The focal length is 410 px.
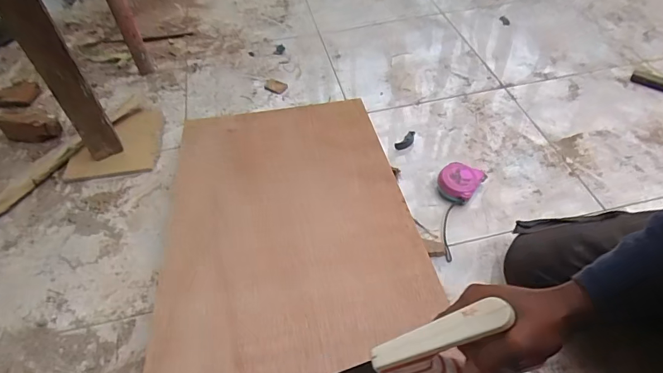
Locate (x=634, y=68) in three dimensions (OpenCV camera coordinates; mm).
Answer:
(781, -303, 1049)

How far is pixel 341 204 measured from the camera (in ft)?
2.330

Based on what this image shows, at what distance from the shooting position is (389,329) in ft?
1.734

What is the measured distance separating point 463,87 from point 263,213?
2.116ft

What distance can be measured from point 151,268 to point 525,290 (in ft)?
2.065

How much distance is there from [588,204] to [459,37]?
2.110ft

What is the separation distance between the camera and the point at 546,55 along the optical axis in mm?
1113

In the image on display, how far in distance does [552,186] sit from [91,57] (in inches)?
49.54

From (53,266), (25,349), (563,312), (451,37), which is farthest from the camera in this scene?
(451,37)

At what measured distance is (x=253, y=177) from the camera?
2.461 feet

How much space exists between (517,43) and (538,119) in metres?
0.333

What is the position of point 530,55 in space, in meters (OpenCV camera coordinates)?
(0.548, -0.362, 1.120)

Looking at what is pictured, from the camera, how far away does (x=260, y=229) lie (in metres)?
0.664

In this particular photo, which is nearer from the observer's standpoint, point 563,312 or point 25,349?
point 563,312

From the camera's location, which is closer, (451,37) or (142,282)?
(142,282)

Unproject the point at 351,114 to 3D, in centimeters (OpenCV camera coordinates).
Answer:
(4.4, -15.6, 88.3)

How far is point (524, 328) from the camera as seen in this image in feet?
1.119

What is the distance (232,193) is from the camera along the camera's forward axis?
72.3cm

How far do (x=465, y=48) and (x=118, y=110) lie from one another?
939 millimetres

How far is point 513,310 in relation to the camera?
0.344 metres

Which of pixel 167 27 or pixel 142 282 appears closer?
pixel 142 282

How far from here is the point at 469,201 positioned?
2.590ft

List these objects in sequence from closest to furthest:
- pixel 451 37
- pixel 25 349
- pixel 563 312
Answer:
pixel 563 312 → pixel 25 349 → pixel 451 37
